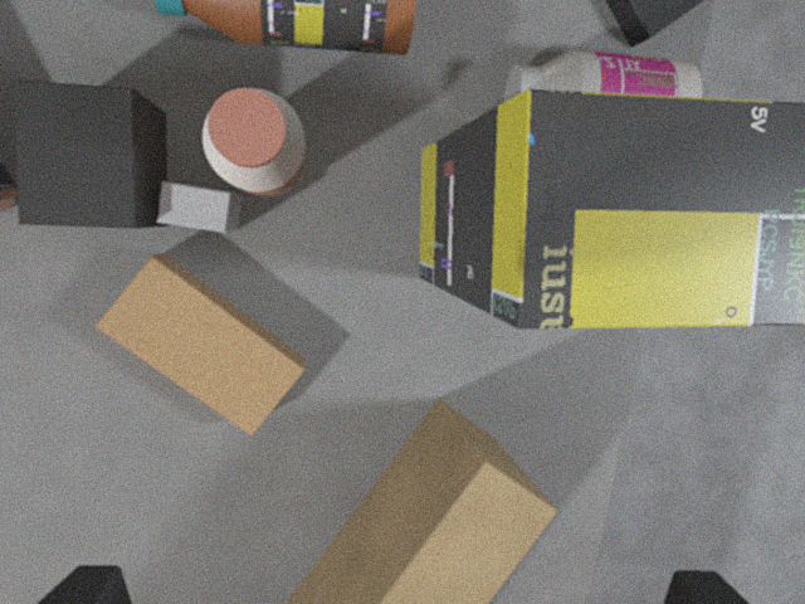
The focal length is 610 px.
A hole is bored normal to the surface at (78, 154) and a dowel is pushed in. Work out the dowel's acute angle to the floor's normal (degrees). ~0°
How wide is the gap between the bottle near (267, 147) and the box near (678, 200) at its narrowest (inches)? ~2.9 inches
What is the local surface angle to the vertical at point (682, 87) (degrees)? ~80°
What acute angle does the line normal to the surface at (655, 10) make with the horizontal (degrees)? ~90°
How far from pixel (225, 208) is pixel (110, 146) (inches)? ~2.3 inches
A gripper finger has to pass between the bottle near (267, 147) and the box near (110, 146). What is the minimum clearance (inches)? ~1.3 inches
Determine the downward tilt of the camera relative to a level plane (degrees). ~78°
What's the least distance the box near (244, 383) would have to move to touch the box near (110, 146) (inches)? ~0.6 inches
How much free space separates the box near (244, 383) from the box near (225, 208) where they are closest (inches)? ~0.8 inches
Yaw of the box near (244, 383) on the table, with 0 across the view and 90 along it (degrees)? ~40°
